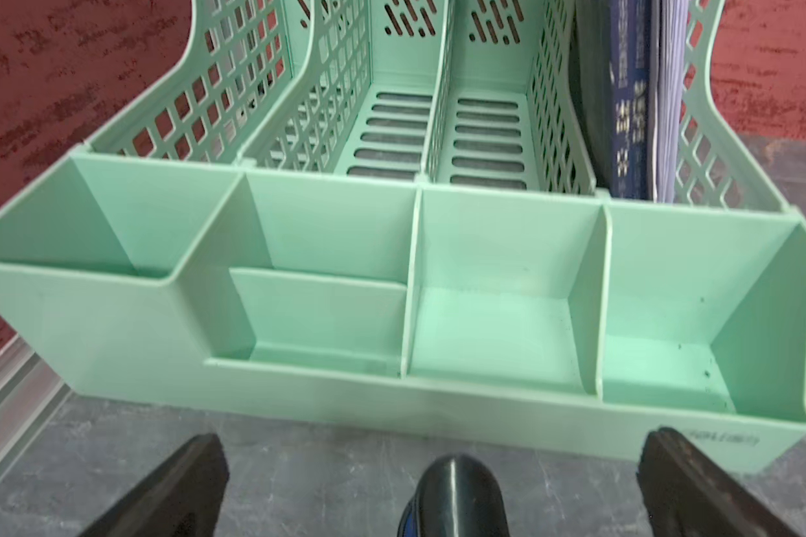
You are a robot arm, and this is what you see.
[INFO] sideways alignment to the green file organizer at pixel (287, 398): left 0.064 meters
[INFO] TCP to the green file organizer at pixel (287, 398) along tool axis: 0.073 meters
